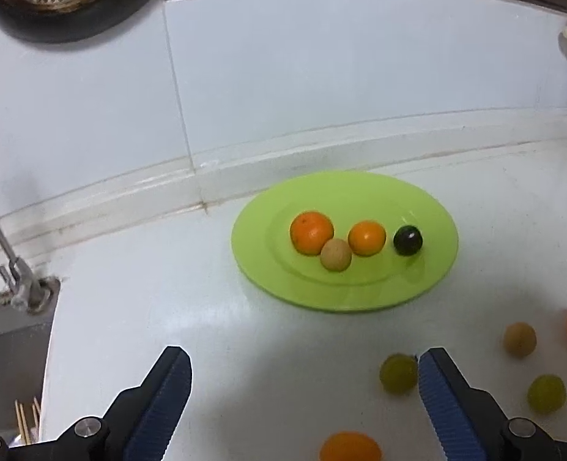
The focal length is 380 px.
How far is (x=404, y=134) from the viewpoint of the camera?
48.6cm

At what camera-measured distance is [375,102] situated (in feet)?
1.519

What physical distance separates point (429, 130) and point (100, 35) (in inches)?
17.26

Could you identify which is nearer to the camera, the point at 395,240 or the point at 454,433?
the point at 454,433

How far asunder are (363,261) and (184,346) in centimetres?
17.7

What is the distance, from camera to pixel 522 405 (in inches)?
8.10

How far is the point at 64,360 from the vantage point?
27.9 centimetres

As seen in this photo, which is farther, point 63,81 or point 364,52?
point 364,52

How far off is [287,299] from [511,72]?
51.6cm

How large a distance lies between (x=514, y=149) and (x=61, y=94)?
2.168 ft

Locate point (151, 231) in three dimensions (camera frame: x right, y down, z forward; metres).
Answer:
(-0.157, -0.001, 0.427)

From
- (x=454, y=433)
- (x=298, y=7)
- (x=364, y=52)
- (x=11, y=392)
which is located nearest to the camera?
(x=454, y=433)

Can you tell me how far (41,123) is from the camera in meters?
0.350

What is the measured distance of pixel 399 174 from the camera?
0.483m

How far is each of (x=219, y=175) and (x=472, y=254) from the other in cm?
29.8

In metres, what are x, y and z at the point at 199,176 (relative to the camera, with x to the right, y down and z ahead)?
(-0.101, -0.065, 0.438)

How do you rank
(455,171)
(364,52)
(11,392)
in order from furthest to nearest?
(455,171) > (364,52) > (11,392)

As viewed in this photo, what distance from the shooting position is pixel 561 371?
21.9 centimetres

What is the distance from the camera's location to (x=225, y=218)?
1.413 feet

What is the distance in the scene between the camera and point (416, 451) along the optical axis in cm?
19.6

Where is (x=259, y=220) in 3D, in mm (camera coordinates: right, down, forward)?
(-25, -11, 391)

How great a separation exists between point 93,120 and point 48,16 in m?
0.136

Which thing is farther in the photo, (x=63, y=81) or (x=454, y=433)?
(x=63, y=81)
